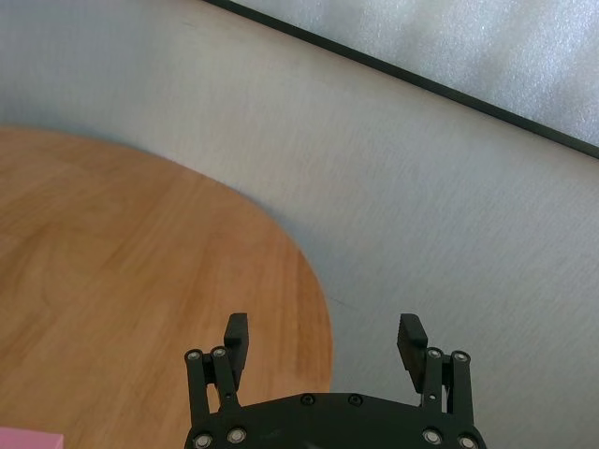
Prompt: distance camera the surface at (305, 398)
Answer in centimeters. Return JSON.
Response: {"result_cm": 10.8}

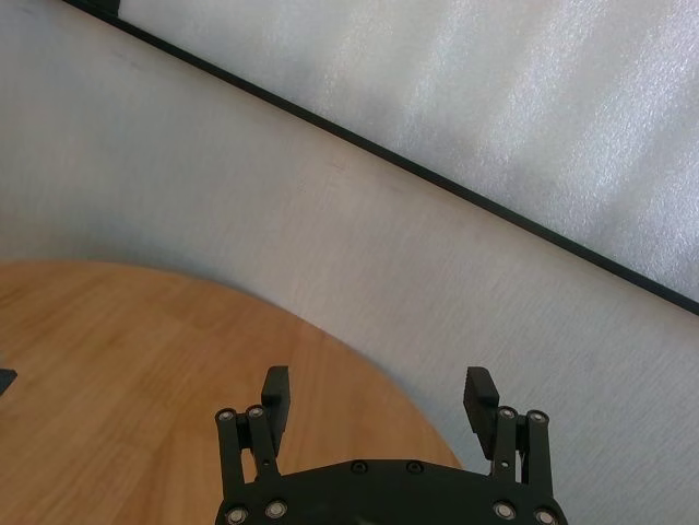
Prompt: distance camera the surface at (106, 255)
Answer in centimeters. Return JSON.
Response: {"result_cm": 65.4}

